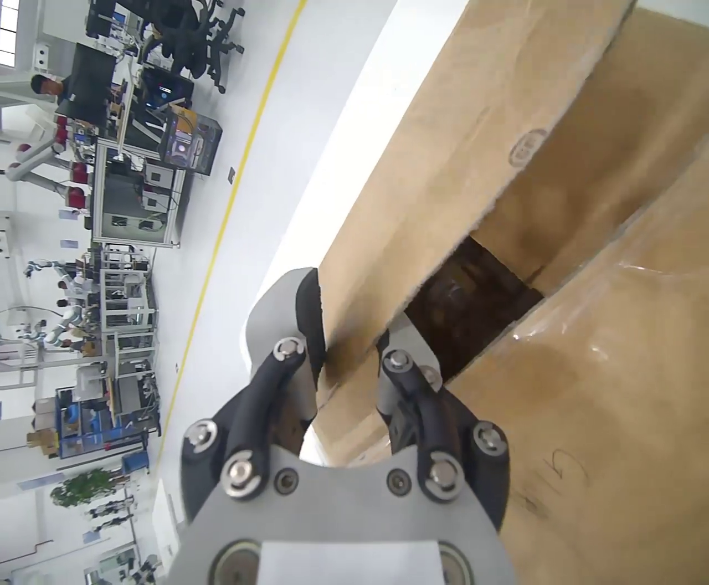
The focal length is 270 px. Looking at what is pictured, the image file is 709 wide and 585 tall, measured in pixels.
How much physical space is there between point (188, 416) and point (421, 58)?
3.883 meters

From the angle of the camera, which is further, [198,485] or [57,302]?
[57,302]

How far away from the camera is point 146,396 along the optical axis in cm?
448.9

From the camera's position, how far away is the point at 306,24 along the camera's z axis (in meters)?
1.518

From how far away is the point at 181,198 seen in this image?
10.595 feet

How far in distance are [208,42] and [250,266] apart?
2.028m

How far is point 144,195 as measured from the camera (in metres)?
2.795

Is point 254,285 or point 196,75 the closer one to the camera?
point 254,285

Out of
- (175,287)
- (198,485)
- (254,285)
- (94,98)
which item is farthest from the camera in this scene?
(175,287)

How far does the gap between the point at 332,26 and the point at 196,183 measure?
2170 mm

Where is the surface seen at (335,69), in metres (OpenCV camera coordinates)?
(-0.058, -1.190, 1.344)

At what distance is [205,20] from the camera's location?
197.8 centimetres

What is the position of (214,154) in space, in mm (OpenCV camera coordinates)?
(-1258, -1351, 2473)

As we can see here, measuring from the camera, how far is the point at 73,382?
4.419 metres

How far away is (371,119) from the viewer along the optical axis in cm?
39.2

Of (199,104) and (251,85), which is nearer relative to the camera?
(251,85)

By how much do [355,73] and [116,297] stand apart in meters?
5.051

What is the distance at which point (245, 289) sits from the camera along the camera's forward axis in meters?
2.048

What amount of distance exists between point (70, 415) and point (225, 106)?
569.0cm

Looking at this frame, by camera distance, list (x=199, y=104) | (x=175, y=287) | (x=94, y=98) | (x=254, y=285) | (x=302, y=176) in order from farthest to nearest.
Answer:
(x=175, y=287)
(x=199, y=104)
(x=94, y=98)
(x=254, y=285)
(x=302, y=176)

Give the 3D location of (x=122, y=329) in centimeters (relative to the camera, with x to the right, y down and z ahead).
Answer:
(-359.2, 54.7, 409.0)

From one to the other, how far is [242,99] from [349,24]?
1198mm

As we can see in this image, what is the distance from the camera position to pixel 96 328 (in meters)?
3.975
